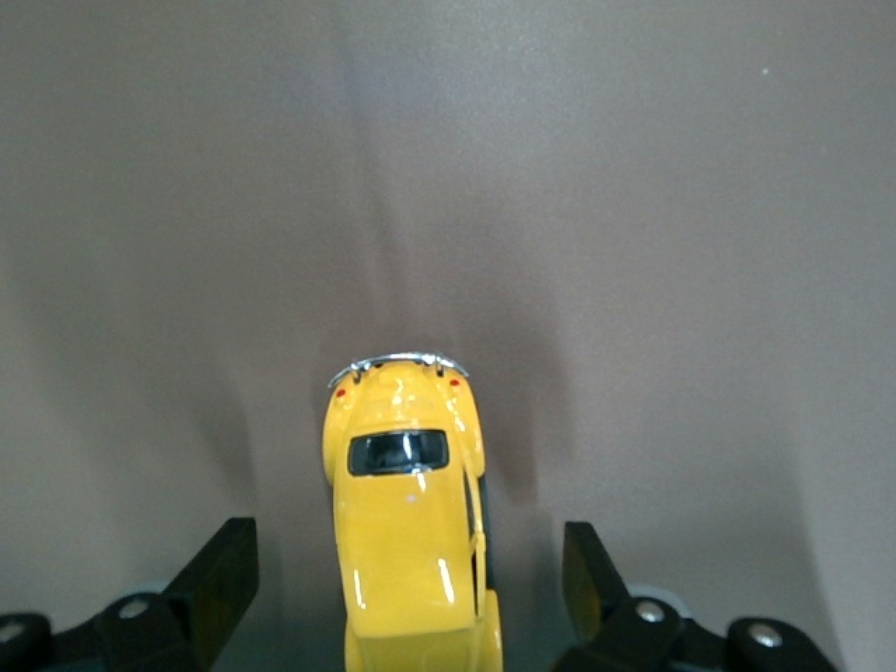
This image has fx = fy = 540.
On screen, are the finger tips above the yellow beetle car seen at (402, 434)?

no

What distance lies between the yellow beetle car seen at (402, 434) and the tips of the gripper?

42 mm

